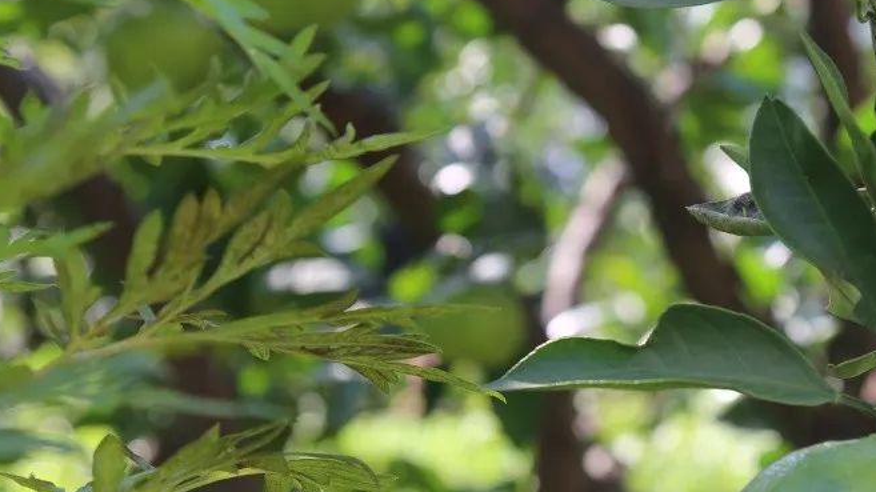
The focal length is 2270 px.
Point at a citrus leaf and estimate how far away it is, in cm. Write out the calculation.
Position in the image: (680, 359)
Endpoints: (491, 384), (807, 362)
Size in pixels = sqrt((807 - 491)^2 + (384 - 362)^2) = 317 px
True size ≈ 6.6 cm
Depth = focal length * true size / size in pixels = 2270 * 6.6 / 317 = 47.3 cm
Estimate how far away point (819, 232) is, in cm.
47.5
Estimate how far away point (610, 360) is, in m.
0.466
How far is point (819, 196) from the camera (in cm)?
47.6
